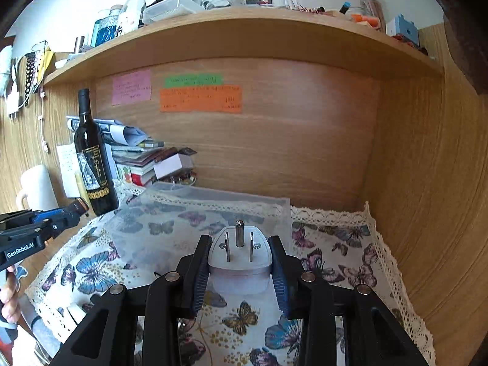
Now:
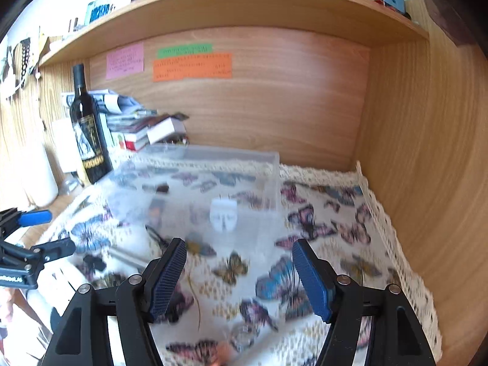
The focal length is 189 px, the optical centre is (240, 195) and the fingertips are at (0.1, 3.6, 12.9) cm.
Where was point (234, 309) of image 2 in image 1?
[245, 357]
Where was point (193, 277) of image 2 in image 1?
[204, 327]
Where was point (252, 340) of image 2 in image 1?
out of view
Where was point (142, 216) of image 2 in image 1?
[150, 258]
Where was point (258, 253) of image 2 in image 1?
[268, 303]
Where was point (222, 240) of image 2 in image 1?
[232, 290]
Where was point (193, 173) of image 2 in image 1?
[200, 213]
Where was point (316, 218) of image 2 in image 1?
[325, 263]
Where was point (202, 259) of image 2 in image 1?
[212, 310]
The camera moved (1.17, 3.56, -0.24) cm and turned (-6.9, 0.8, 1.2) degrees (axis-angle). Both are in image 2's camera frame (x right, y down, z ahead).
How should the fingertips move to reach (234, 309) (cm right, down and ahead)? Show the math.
In image 1: (245, 357)
Lens distortion: too large to triangulate
Depth ≈ 16.2 cm
Right of the camera ≈ -0.5 cm
Down from the camera ≈ 11.2 cm
From the fingertips = (right, down, depth) - fingertips = (-0.5, 11.2, 16.2) - (0.1, 3.6, 12.9) = (-0.6, 7.6, 3.3) cm
Between the fingers? no
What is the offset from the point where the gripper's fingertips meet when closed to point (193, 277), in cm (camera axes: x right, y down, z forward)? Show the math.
In image 1: (204, 327)
Lens distortion: too large to triangulate
Depth ≈ 18.8 cm
Right of the camera ≈ -5.1 cm
Down from the camera ≈ 8.9 cm
From the fingertips = (right, down, depth) - fingertips = (-5.1, 8.9, 18.8) - (0.1, 3.6, 12.9) = (-5.2, 5.3, 5.9) cm
Between the fingers? no
